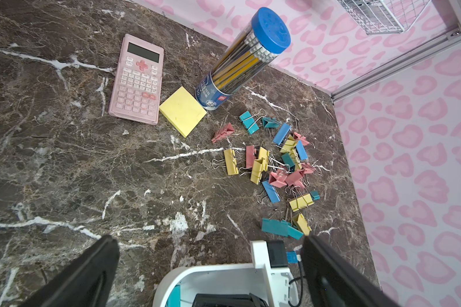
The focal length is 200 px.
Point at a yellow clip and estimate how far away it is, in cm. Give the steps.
Position in the image: (228, 152)
Endpoints: (228, 149), (233, 174)
Apparent span = √((233 − 228)² + (174 − 149)²) = 25 px
Physical span ≈ 5.1 cm
Distance from the camera = focal length × physical span / apparent span = 200 × 5.1 / 25 = 40.8 cm
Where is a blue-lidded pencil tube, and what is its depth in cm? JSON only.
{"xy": [263, 40], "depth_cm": 27.7}
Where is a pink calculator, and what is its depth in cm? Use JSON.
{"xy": [138, 82], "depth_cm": 35.5}
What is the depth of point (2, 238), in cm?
22.7
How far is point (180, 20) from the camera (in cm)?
49.3
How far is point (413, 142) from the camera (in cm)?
63.1
